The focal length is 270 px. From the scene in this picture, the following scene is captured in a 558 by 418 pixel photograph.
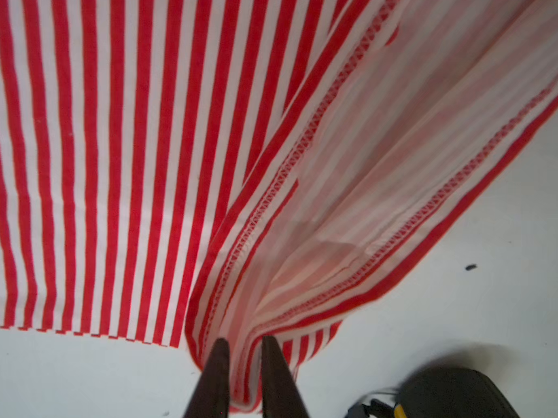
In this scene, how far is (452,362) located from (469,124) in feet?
0.499

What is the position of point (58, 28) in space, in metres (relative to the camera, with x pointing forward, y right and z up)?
(0.082, -0.077, 0.059)

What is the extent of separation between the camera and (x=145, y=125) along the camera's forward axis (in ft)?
0.330

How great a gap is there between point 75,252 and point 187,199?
0.060 meters

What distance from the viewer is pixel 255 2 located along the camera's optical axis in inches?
3.67

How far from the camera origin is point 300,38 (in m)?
0.101

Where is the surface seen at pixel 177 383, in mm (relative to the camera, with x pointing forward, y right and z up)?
(166, -64, -103)

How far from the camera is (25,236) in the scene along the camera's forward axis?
10.9 centimetres

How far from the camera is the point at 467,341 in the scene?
19.4 centimetres

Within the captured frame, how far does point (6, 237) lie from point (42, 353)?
72 mm

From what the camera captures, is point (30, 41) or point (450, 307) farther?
point (450, 307)

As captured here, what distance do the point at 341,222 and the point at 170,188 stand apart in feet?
0.259

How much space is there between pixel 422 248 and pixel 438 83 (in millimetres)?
72

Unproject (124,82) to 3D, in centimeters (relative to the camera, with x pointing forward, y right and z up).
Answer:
(9.3, -5.8, 4.4)

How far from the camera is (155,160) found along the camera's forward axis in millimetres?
107

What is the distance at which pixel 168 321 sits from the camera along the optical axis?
144mm

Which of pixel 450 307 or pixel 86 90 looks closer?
pixel 86 90

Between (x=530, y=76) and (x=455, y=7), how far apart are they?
0.042 metres

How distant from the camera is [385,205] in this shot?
0.130m

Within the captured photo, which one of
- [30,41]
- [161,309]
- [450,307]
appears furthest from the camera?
[450,307]

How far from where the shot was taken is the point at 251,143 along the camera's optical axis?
113 millimetres

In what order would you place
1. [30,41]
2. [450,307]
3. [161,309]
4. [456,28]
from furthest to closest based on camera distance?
[450,307] > [161,309] > [456,28] > [30,41]

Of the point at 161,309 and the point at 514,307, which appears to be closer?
the point at 161,309
